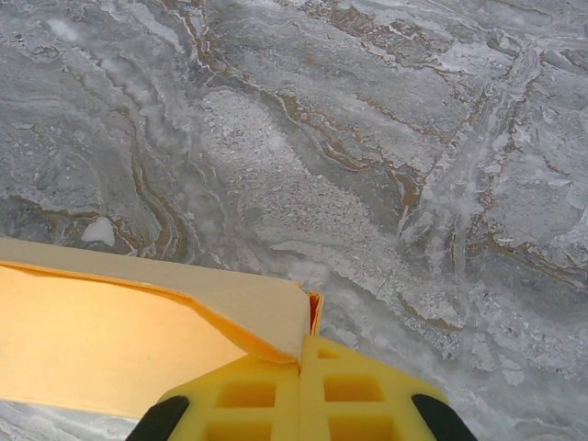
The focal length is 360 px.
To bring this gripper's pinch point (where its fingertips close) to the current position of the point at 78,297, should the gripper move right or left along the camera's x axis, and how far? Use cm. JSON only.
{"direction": "left", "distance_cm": 5.6}

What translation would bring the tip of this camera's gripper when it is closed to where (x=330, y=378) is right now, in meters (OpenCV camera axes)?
(0.006, -0.004, -0.022)

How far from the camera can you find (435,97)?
25.8 cm

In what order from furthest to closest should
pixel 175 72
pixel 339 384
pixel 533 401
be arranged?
pixel 175 72
pixel 533 401
pixel 339 384

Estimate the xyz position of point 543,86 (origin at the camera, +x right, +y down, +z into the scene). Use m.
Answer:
(0.182, -0.098, 0.261)

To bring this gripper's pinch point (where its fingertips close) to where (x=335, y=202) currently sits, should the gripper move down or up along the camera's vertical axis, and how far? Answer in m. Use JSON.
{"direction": "up", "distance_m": 0.047}

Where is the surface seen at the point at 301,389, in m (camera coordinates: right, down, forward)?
(0.001, 0.031, 0.067)

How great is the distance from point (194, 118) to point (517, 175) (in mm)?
224

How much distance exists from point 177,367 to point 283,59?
0.793 ft

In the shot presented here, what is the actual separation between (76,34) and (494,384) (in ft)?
1.244

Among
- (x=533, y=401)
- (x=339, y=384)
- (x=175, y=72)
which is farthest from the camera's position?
(x=175, y=72)

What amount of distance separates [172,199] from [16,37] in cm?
19.8

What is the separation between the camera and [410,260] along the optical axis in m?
0.218

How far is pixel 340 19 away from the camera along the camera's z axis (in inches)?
11.18

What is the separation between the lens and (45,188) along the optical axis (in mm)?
237

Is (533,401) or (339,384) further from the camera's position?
(533,401)

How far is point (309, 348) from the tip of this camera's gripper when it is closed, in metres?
0.011

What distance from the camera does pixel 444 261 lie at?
0.218m

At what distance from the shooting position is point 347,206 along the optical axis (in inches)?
9.07

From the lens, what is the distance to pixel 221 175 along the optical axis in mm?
239

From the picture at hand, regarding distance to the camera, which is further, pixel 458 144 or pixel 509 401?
pixel 458 144

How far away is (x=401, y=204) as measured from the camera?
0.231 metres

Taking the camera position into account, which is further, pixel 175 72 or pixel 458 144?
pixel 175 72

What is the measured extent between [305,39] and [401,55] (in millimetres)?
74

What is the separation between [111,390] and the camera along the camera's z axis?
0.310 ft

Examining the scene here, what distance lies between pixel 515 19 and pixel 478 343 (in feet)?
0.832

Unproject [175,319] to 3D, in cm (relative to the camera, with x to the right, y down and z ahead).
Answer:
(-3.0, 2.5, 8.9)
